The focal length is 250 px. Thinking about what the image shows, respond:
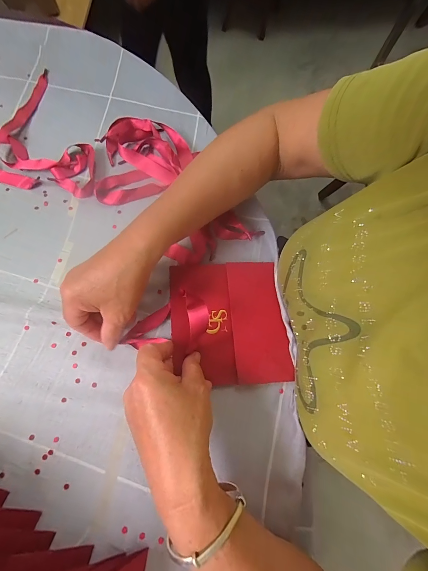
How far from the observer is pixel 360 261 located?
0.218 m

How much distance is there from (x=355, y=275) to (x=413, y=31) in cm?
267.3

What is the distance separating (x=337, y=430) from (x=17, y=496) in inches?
12.36

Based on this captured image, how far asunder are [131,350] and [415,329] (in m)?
0.260

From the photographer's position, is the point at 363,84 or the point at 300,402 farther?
the point at 300,402

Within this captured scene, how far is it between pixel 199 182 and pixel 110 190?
17.7 cm

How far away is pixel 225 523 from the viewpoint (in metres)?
0.187

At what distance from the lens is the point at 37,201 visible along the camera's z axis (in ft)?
1.124

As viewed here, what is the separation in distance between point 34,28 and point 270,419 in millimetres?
805

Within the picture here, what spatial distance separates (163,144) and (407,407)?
1.294 feet

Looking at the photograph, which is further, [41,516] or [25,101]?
[25,101]

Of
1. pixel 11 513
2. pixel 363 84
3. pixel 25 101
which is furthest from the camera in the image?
pixel 25 101

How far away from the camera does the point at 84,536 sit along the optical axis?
0.809ft

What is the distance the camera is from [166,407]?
0.196 m

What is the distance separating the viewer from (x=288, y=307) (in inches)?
11.38

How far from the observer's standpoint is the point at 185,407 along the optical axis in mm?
202

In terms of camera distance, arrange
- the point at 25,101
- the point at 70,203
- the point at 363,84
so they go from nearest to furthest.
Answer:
the point at 363,84 → the point at 70,203 → the point at 25,101

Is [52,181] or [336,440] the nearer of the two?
[336,440]

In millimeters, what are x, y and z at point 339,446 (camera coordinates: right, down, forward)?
(105, 136, 236)

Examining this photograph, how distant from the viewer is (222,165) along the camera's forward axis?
245 millimetres

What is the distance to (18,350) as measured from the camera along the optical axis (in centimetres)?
28.8

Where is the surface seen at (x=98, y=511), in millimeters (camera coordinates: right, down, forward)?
(-114, 219, 253)

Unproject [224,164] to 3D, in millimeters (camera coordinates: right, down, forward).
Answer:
(10, -121, 246)
